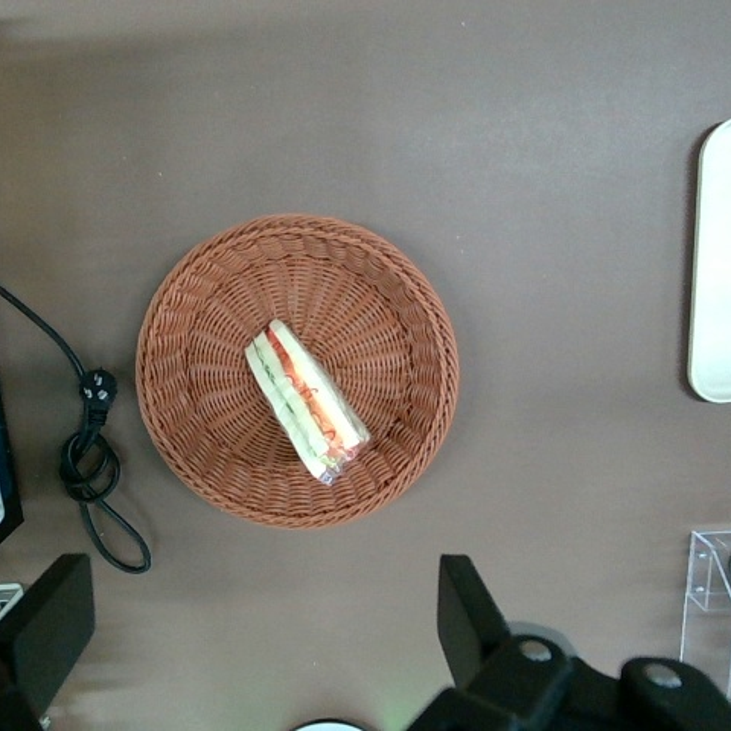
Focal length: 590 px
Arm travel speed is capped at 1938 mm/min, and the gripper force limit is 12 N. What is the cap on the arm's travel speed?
1938 mm/min
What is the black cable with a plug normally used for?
Supplying electrical power
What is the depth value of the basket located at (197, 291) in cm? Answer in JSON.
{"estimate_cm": 54.4}
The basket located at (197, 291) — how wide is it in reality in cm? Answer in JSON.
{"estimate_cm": 29.2}
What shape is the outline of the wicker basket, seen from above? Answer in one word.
Round
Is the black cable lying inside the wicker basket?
No, it's outside it.
